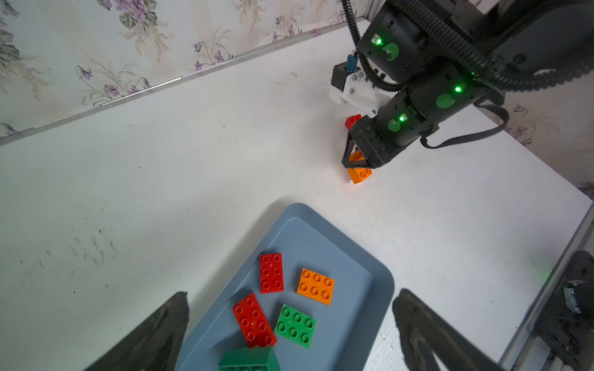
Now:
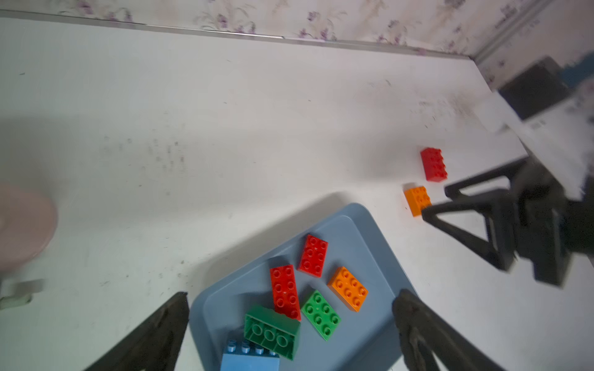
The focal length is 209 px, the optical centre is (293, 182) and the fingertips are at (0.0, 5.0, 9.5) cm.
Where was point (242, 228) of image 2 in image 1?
[194, 281]
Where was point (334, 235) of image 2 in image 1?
[288, 241]
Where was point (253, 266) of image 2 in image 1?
[218, 311]
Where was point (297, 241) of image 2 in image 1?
[253, 266]
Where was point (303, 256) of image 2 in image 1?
[262, 278]
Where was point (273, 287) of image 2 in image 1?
[240, 323]
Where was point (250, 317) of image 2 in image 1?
[223, 367]
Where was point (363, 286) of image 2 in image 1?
[327, 277]
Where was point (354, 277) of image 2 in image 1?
[316, 273]
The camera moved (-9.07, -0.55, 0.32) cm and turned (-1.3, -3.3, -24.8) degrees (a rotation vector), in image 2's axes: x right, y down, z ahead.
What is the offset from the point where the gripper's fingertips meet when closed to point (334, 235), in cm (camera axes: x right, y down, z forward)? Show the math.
In image 1: (288, 241)
Lens distortion: small
Without the rotation = (288, 241) rotated by (1.3, 3.3, 24.8) degrees = (277, 231)
Disparity in x = 277 - 334 = -57 px
Pixels from centre = 277 - 293 = -16 px
Depth = (focal length * move right - pixels from centre * move ahead) / disparity = (209 * (-9.07) - (-16) * 0.32) / (-57) = (-1895.63 - (-5.12)) / (-57) = -1890.51 / (-57) = 33.2 cm
Right of the camera: about 6.6 cm
Down from the camera: about 7.9 cm
From the fingertips = (right, down, depth) - fingertips = (6.6, 7.9, 33.2) - (0.0, 5.0, 9.5) = (6.6, 2.9, 23.7) cm
Is that point where the fingertips would close? no
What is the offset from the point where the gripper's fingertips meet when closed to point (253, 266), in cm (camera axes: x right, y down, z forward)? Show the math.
In image 1: (218, 311)
Lens distortion: small
Without the rotation = (218, 311) rotated by (1.3, 3.3, 24.8) degrees = (188, 263)
Disparity in x = 188 - 253 = -65 px
Pixels from centre = 188 - 293 = -105 px
Depth = (focal length * move right - pixels from centre * move ahead) / disparity = (209 * (-9.07) - (-105) * 0.32) / (-65) = (-1895.63 - (-33.6)) / (-65) = -1862.03 / (-65) = 28.6 cm
Right of the camera: about -5.5 cm
Down from the camera: about 10.8 cm
From the fingertips = (right, down, depth) - fingertips = (-5.5, 10.8, 28.6) - (0.0, 5.0, 9.5) = (-5.5, 5.8, 19.1) cm
Is that point where the fingertips would close? no
